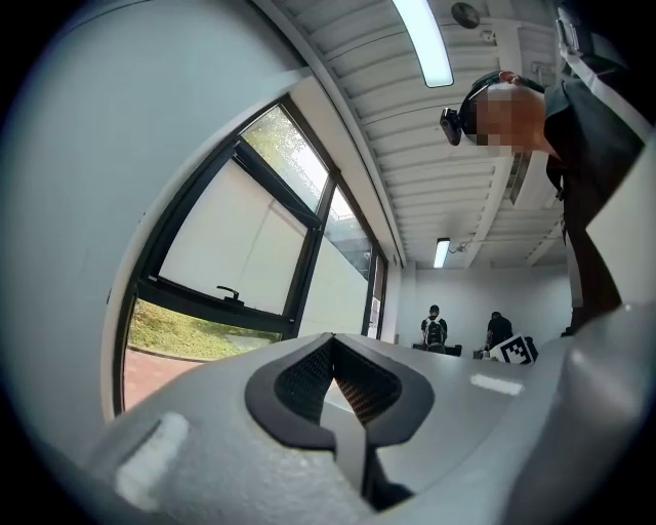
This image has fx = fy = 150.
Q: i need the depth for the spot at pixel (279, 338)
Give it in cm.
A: Somewhere near 101.0 centimetres.
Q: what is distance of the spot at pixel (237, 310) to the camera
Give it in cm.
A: The depth is 71.5 centimetres.
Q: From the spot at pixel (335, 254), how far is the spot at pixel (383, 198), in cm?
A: Just about 116.2 centimetres.
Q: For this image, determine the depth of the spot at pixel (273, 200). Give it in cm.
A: About 99.6 centimetres.
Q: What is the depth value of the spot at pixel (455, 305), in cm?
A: That's 306.2 centimetres.
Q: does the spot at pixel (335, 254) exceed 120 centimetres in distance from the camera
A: Yes
